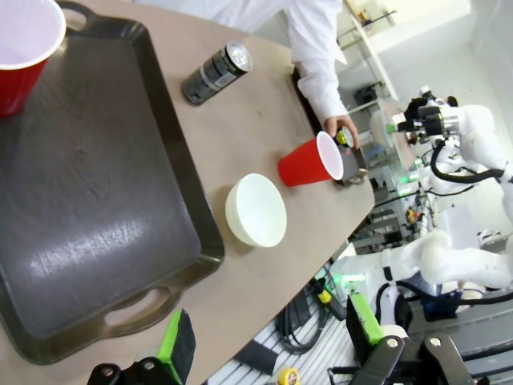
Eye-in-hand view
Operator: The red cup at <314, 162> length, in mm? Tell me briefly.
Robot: 128 mm or so.
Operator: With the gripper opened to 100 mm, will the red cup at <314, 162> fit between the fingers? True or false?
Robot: true
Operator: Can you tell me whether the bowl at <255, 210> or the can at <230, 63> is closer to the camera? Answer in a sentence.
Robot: The can is in front.
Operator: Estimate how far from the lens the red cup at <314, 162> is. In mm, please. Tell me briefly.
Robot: Around 523 mm.
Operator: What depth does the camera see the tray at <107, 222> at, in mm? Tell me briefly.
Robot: 290 mm from the camera.
